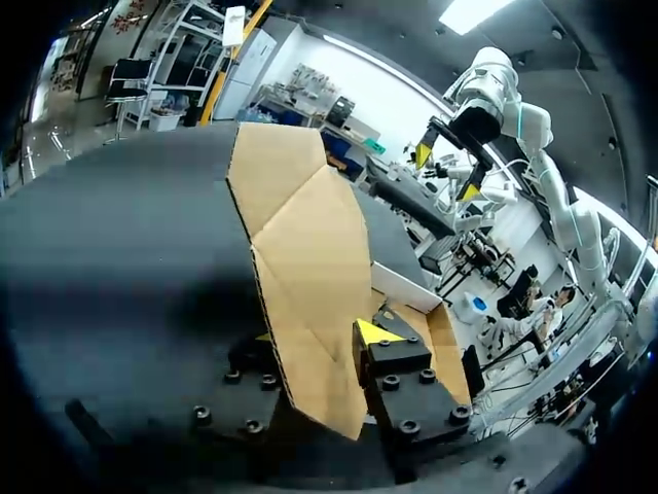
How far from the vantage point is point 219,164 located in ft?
1.163

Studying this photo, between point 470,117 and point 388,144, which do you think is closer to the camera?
point 470,117

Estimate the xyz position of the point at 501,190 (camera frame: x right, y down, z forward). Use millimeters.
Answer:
(1189, -353, 1143)

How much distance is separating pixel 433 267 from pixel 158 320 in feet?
6.528

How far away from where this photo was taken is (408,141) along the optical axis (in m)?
4.242

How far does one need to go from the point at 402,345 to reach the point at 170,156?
42.2 cm

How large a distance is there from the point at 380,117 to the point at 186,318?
4944 millimetres

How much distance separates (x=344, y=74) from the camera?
3702mm

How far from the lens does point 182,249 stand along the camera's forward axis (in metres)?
0.182

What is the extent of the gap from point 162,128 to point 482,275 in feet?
23.447

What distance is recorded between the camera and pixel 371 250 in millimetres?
395

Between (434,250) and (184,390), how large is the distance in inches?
84.31

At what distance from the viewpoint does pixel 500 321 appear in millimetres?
1876

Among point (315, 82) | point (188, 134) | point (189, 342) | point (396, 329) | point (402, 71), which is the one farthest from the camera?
point (315, 82)

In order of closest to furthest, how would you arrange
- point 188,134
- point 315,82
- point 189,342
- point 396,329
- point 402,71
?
point 189,342
point 396,329
point 188,134
point 402,71
point 315,82

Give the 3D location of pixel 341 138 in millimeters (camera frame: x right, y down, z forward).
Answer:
(227, -2124, 4122)

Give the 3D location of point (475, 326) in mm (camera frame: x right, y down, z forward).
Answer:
(1873, 1104, 2201)

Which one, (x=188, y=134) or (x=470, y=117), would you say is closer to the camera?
(x=470, y=117)

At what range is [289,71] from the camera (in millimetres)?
3740

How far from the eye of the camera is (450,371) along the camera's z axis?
0.671 feet

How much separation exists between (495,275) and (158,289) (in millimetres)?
6469

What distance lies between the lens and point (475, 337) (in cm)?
201.7

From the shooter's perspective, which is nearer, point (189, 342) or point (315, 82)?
point (189, 342)
